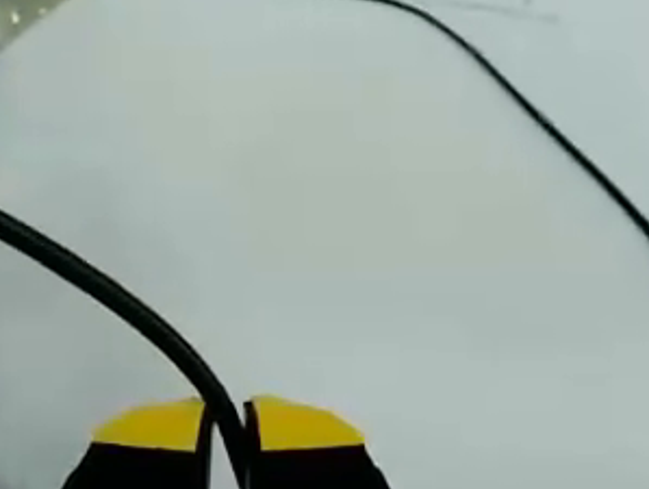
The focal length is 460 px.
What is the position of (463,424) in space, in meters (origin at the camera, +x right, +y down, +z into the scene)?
(0.070, 0.086, 0.203)

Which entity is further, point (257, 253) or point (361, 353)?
point (257, 253)

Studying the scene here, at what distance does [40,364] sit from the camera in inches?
9.00

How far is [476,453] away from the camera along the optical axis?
0.194 m

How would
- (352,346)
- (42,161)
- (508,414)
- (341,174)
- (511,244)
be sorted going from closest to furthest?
1. (508,414)
2. (352,346)
3. (511,244)
4. (341,174)
5. (42,161)

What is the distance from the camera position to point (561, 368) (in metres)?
0.212

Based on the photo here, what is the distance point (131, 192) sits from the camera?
0.310 metres

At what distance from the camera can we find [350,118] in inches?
13.35

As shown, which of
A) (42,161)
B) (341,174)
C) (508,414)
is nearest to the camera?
(508,414)

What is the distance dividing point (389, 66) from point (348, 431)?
347mm

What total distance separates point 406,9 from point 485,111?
18.6 centimetres

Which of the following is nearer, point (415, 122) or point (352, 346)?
point (352, 346)

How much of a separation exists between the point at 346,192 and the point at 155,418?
0.731 ft

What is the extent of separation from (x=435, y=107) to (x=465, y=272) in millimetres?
147

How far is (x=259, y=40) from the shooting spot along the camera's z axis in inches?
16.81

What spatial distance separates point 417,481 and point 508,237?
146 millimetres

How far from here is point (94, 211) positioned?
0.990 feet

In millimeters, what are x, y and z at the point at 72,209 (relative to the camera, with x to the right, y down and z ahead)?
(-186, -23, 305)

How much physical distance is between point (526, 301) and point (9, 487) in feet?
0.970

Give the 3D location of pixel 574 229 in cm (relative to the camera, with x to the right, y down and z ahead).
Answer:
(16.0, -0.4, 26.2)

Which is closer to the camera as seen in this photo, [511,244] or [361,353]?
[361,353]

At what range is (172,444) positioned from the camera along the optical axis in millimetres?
81

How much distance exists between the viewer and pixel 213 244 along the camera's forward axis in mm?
277
